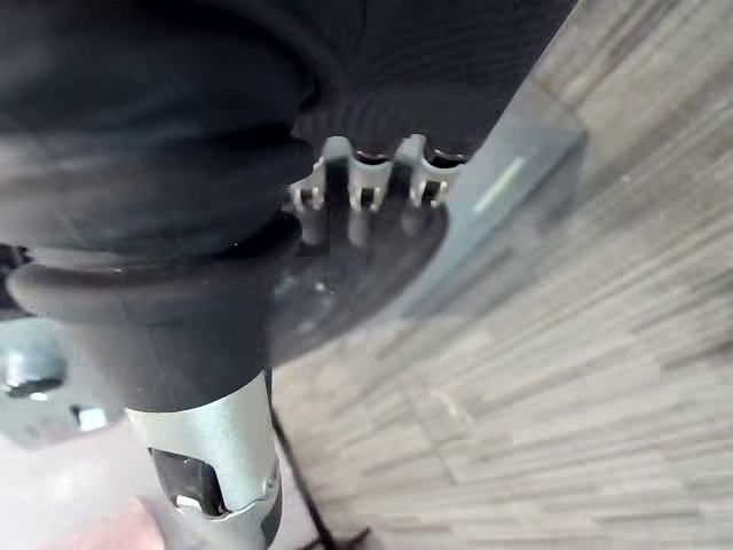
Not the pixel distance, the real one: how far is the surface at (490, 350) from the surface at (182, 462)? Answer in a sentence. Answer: It comes to 81.0 cm.
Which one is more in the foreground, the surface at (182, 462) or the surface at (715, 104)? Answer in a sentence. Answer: That would be the surface at (182, 462).
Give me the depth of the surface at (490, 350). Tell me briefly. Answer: Maybe 78.9 cm.
